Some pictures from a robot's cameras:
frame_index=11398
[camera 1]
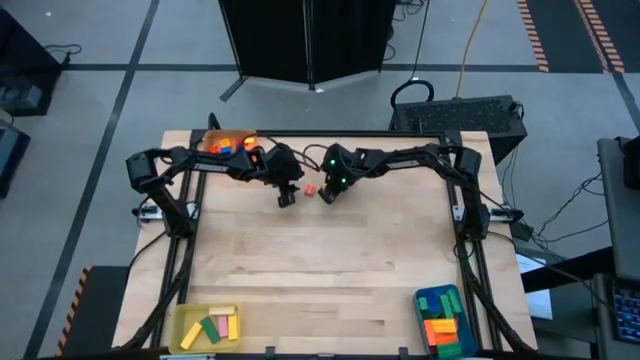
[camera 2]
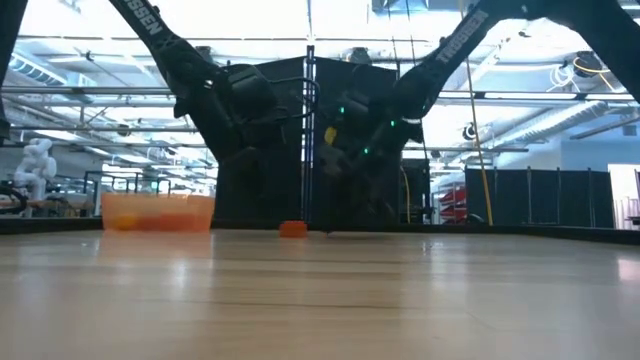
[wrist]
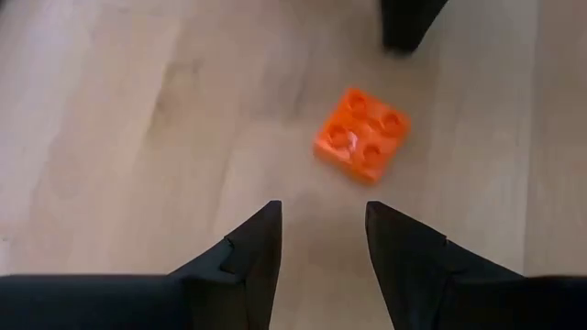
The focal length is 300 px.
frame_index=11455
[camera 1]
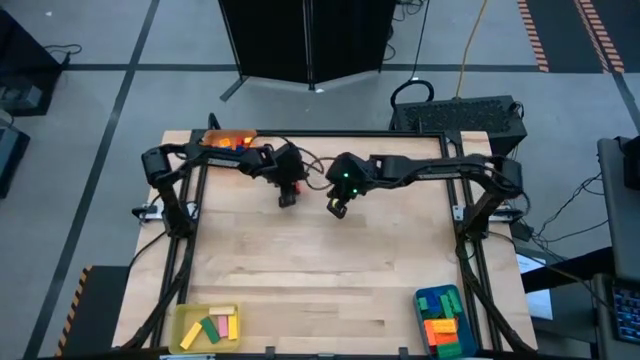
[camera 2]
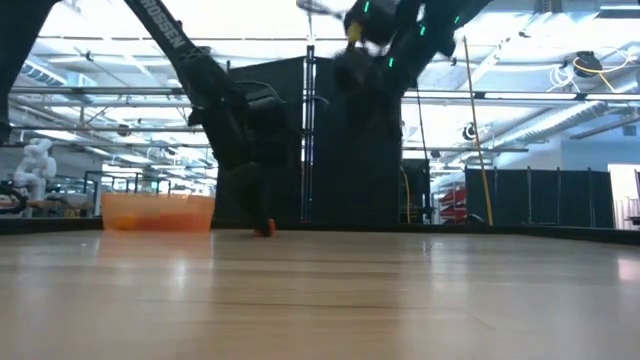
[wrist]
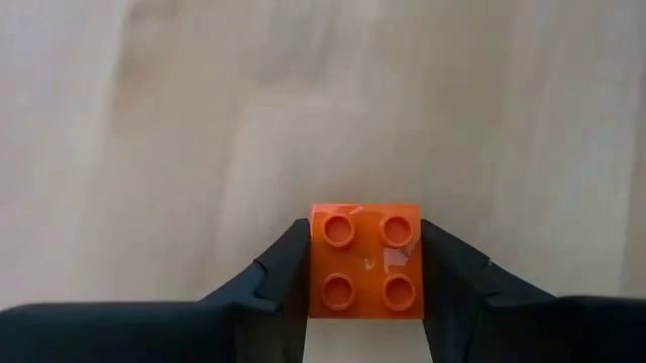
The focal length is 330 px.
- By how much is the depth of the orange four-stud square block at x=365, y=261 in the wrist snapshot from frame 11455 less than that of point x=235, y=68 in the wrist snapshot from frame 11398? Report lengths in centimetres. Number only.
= 7.1
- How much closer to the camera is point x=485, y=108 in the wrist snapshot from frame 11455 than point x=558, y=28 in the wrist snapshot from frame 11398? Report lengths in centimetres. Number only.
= 3.8
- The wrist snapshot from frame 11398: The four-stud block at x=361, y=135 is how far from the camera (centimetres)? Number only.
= 13.2
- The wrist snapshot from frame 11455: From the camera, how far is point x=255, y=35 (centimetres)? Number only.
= 11.6
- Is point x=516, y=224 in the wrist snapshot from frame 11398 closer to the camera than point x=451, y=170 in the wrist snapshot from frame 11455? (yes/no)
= no
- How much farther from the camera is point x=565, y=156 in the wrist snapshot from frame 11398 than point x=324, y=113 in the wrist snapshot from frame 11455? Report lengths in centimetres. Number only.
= 2.4
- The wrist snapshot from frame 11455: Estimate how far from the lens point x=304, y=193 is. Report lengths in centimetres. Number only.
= 11.2
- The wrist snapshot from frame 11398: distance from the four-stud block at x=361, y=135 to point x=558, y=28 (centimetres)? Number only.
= 12.3
